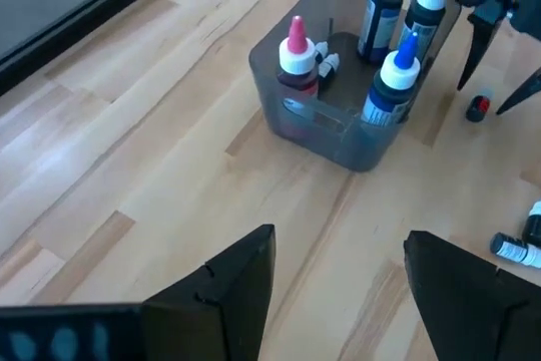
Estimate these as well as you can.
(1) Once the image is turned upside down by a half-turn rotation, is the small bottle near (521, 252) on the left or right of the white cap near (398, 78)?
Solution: left
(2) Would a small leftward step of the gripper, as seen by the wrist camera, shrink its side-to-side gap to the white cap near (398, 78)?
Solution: no
